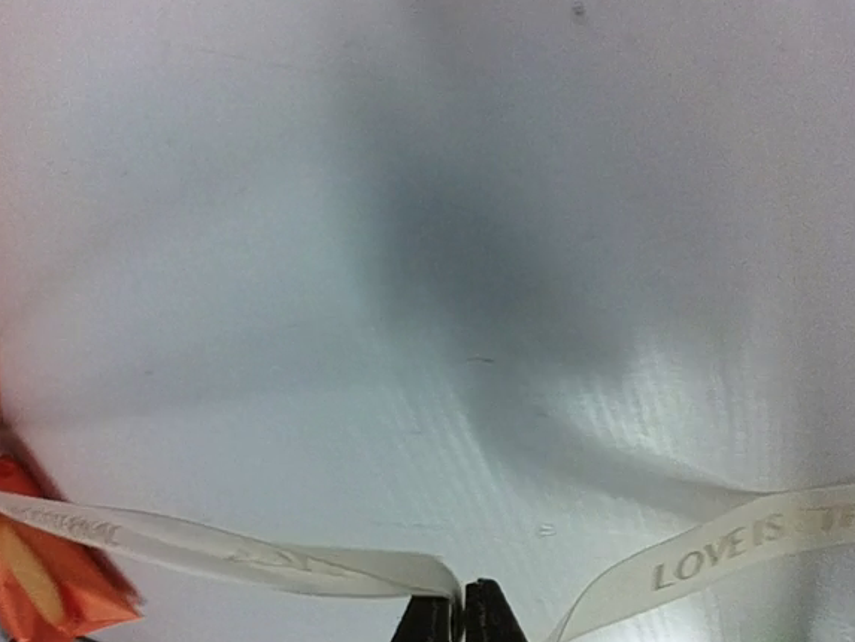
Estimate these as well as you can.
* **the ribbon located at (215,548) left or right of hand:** Left.
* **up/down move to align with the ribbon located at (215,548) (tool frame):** Down by 9.0 cm.
